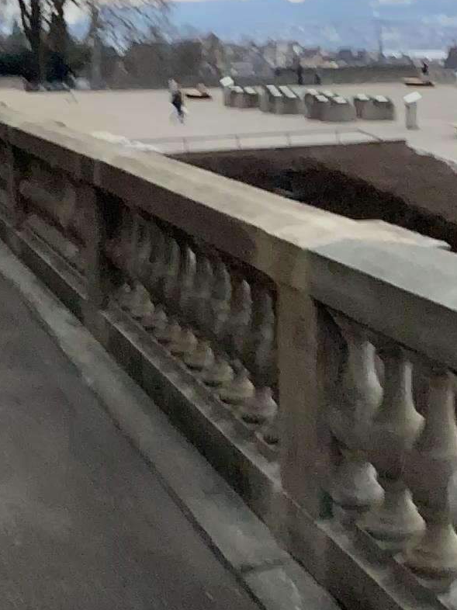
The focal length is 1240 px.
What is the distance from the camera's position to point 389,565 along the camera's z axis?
355cm

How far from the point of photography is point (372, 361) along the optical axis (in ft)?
12.1

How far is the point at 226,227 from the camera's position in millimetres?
4500

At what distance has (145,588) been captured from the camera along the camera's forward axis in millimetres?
3942

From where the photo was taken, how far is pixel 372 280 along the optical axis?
132 inches

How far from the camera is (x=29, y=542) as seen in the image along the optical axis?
4.30 metres

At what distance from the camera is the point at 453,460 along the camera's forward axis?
3.22m
